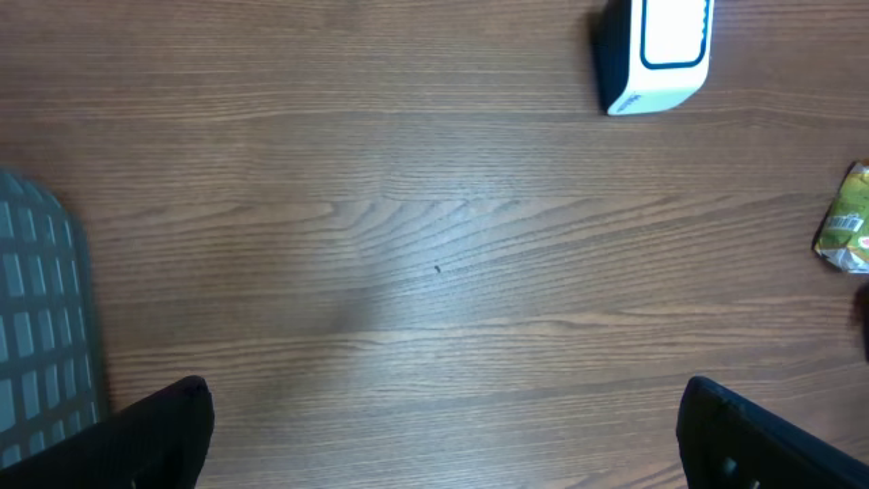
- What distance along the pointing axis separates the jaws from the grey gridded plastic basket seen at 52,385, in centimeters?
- 14.2 cm ahead.
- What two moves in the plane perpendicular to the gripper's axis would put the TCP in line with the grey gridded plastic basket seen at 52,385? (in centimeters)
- It's 24.8 cm left and 13.3 cm down.
